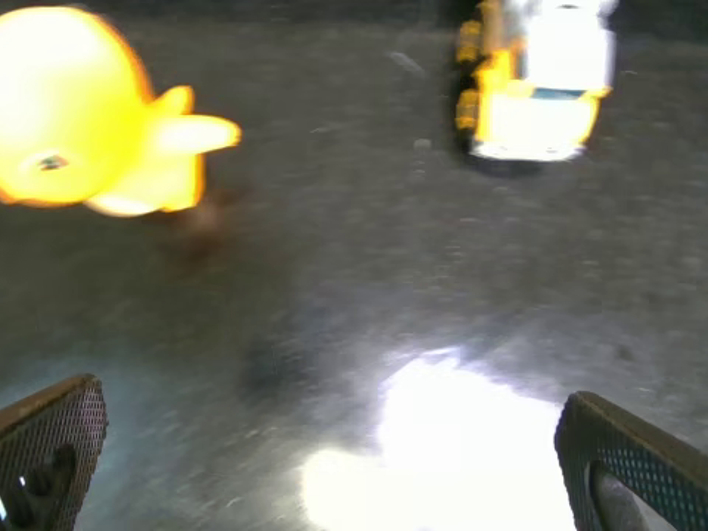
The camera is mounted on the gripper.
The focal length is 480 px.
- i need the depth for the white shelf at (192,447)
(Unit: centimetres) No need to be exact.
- no white shelf visible
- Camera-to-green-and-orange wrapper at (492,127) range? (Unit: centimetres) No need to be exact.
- not in view
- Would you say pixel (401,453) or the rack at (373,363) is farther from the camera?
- not in view
